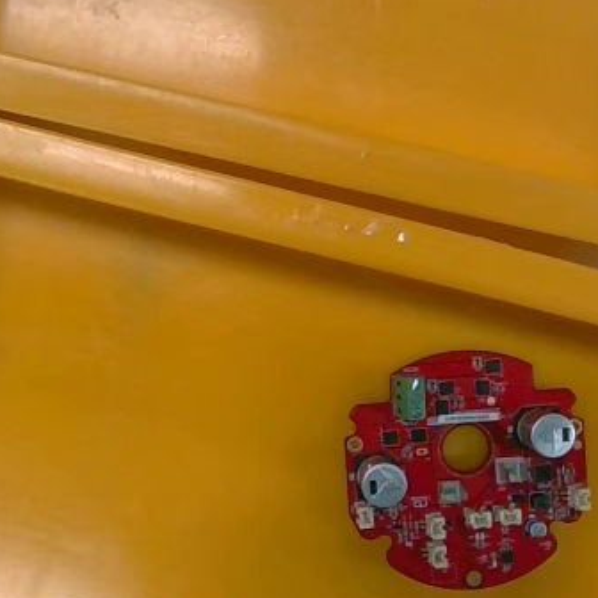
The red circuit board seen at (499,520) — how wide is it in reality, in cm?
Around 9.0 cm.
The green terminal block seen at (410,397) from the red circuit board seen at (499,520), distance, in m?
Around 0.060 m.
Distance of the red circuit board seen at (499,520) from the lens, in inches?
Around 10.3 in.
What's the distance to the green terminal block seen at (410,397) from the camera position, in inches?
Around 9.9 in.
